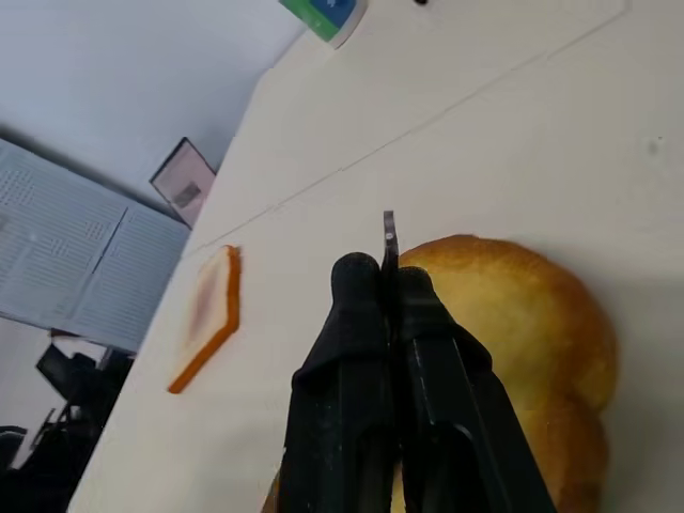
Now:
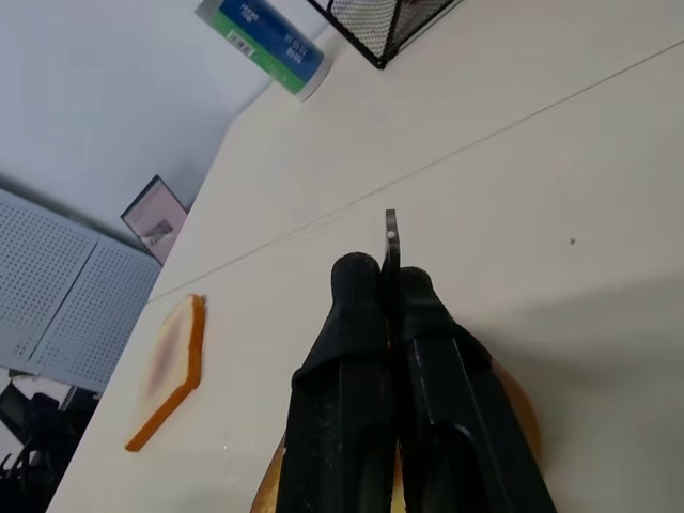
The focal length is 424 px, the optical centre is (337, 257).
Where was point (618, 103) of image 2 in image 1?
out of view
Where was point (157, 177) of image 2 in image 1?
[185, 139]
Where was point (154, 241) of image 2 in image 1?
[182, 204]
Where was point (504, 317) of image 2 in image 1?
[571, 229]
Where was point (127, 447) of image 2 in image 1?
[169, 389]
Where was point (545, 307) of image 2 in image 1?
[618, 214]
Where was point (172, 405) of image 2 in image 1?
[212, 348]
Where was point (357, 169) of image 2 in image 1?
[399, 107]
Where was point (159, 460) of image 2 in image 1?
[201, 399]
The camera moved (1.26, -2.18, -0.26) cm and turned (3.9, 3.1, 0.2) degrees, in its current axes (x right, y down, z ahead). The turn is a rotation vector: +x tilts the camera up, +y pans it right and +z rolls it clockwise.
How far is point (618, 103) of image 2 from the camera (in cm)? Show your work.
In image 1: out of view, so can't triangulate
Estimated depth ~ 16.2 cm
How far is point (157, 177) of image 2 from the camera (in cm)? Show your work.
In image 1: (185, 139)
Lens distortion: small
Corrected for the turn = (185, 139) rotated by (-3.9, -3.1, -0.2) degrees = (161, 168)
Parallax in y = 168 - 177 = -9 px, too small to triangulate
Estimated depth ~ 95.4 cm
